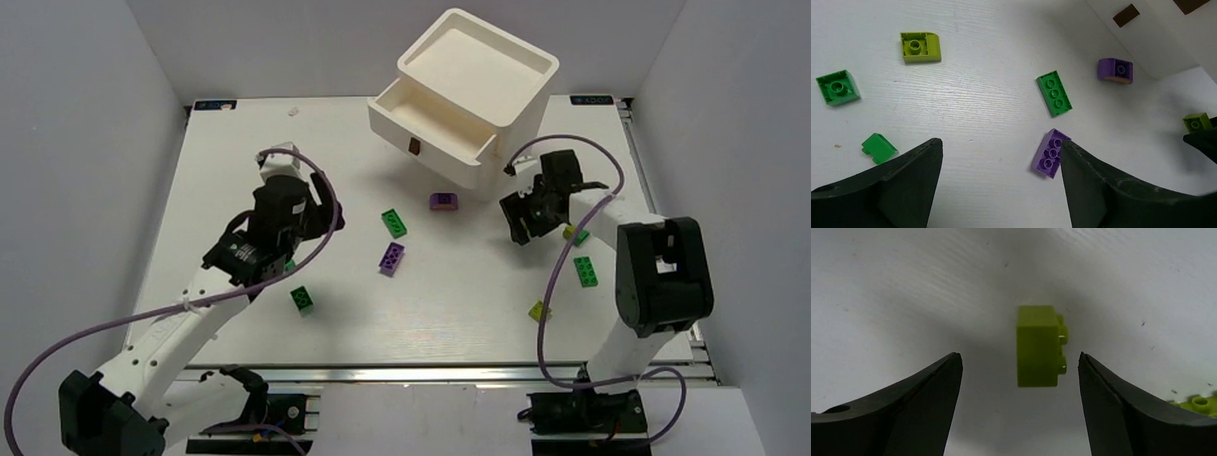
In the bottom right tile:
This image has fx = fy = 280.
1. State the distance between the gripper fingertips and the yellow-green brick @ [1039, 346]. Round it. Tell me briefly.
Straight-line range from the fingertips to the yellow-green brick @ [1039, 346]: 3cm.
